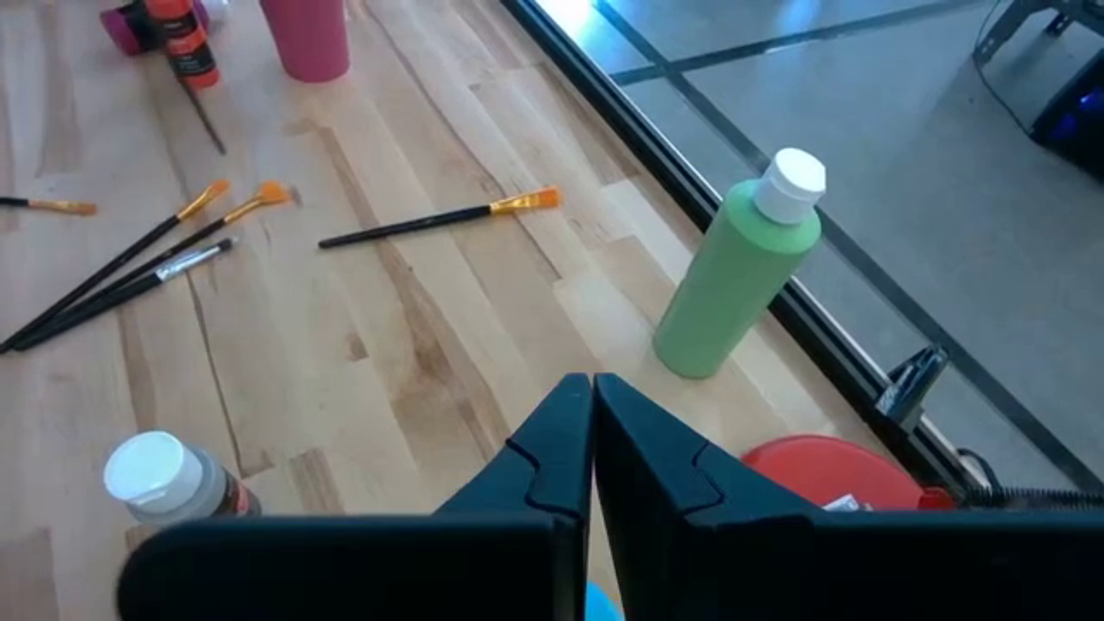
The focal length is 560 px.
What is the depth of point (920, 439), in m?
0.349
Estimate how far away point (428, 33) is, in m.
0.564
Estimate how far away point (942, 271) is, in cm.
164.5
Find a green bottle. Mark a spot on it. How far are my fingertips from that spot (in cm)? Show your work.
Where the fingertips would meet: pixel (603, 402), depth ≈ 10.9 cm
Green bottle: pixel (765, 230), depth ≈ 26.8 cm
Ahead = object depth - fingertip depth = 26.8 - 10.9 = 15.9 cm
Right of the fingertips ≈ 9.3 cm
Down from the fingertips ≈ -5.5 cm
Straight-line distance = √(ahead² + right² + down²) = √(15.9² + 9.3² + (-5.5)²) = 19.2 cm
